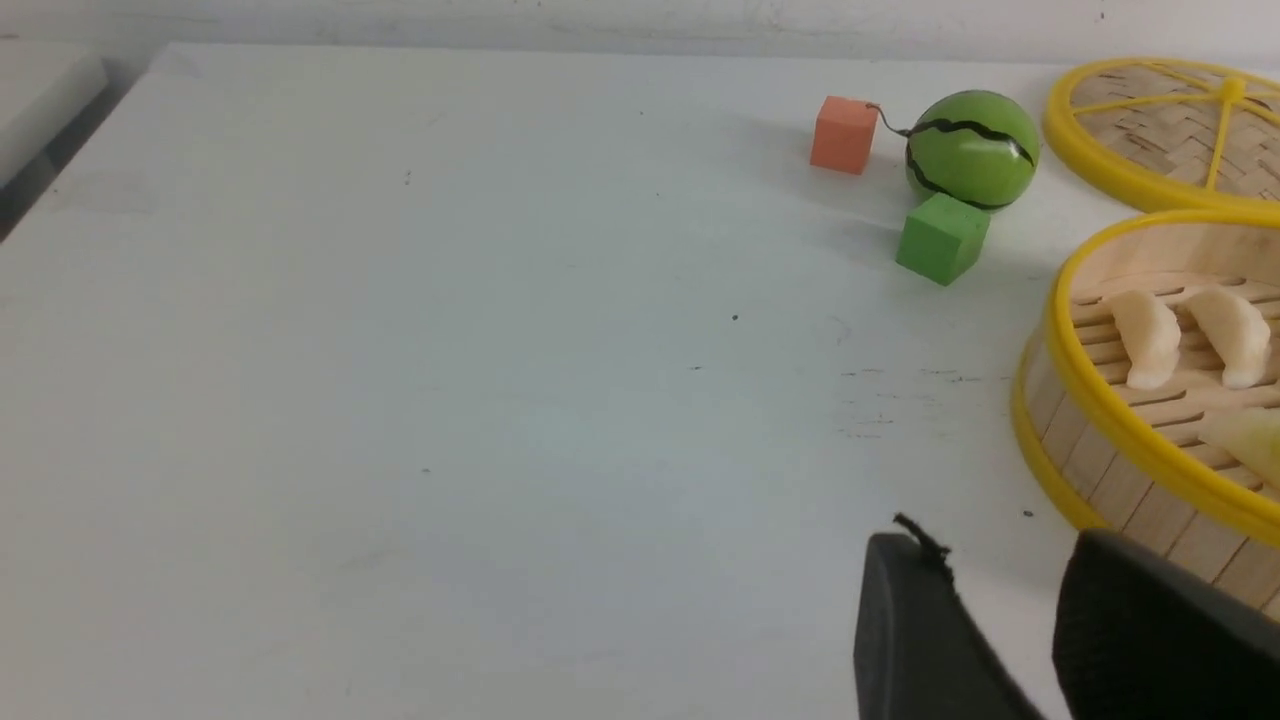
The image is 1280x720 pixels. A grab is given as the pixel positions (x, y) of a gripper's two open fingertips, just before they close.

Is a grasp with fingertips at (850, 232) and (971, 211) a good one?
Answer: No

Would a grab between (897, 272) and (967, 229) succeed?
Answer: Yes

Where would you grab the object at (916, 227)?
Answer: [[897, 233], [985, 273]]

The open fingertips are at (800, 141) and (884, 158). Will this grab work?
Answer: Yes

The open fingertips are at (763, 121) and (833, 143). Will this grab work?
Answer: No

